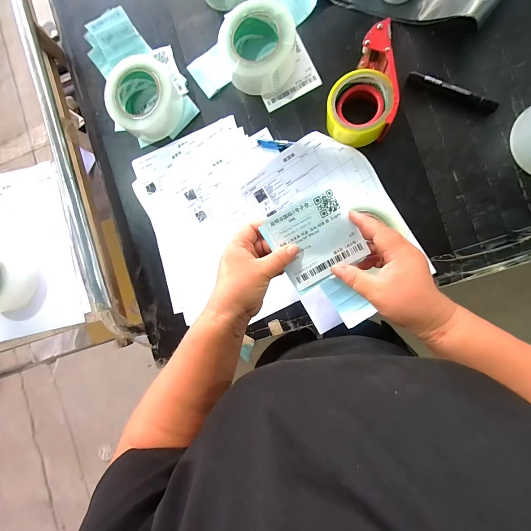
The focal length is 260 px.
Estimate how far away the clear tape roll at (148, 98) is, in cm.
47.1
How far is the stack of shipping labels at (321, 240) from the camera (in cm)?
32.0
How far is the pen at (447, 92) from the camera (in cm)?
40.4
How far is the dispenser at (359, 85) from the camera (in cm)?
41.2
